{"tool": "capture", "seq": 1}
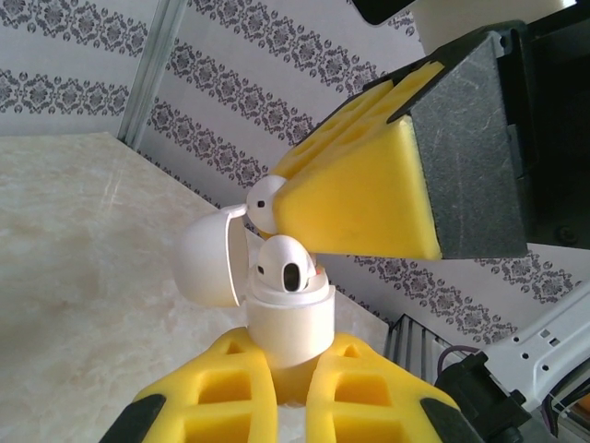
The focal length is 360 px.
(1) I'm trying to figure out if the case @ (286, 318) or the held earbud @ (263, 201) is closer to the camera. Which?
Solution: case
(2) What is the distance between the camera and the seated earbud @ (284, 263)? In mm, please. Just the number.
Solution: 78
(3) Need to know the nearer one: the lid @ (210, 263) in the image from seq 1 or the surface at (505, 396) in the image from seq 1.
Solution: lid @ (210, 263) in the image from seq 1
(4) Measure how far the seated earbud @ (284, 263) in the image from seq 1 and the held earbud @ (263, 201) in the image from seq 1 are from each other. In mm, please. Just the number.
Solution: 24
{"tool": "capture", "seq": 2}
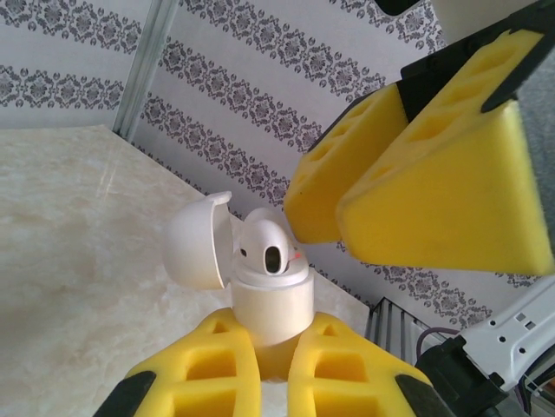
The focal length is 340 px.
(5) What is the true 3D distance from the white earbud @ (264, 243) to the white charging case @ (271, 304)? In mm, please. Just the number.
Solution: 14
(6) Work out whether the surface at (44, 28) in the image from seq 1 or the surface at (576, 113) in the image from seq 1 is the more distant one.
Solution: surface at (44, 28) in the image from seq 1
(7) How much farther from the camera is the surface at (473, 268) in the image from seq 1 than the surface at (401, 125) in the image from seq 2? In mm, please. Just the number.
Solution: 544
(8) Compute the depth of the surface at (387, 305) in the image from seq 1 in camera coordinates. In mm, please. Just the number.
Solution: 742
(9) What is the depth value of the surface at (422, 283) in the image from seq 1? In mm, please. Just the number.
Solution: 707
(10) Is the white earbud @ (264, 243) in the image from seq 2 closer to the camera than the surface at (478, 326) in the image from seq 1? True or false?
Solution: True
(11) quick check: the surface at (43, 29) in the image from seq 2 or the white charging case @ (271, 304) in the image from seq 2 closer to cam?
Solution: white charging case @ (271, 304) in the image from seq 2
